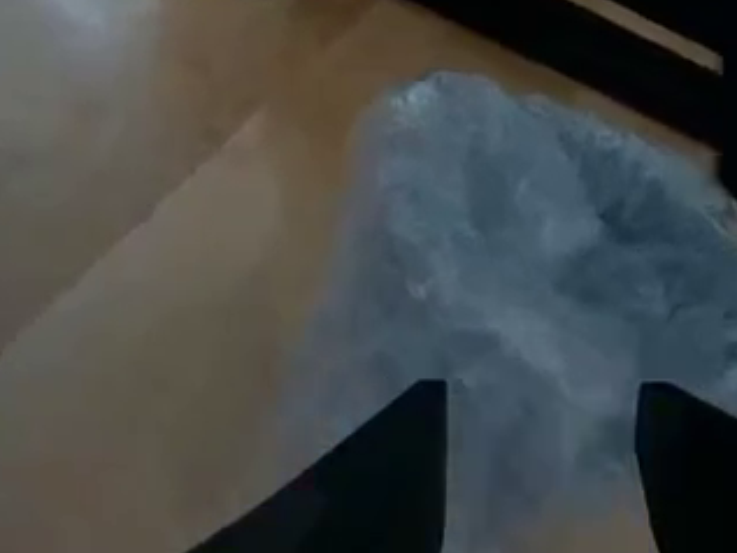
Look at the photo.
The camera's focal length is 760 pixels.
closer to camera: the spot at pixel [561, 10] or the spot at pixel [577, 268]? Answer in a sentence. The spot at pixel [577, 268] is closer to the camera.
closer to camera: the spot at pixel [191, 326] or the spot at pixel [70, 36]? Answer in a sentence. The spot at pixel [191, 326] is closer to the camera.
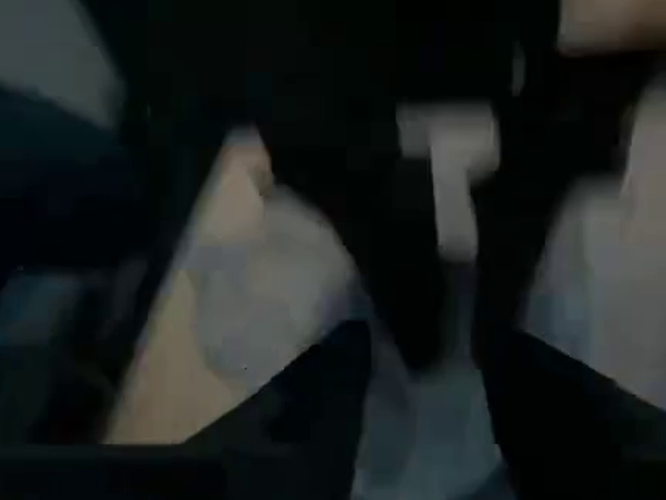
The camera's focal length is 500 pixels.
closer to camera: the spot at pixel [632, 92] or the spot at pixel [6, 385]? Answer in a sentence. The spot at pixel [632, 92] is closer to the camera.
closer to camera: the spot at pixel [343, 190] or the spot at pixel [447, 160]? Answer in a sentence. The spot at pixel [343, 190] is closer to the camera.
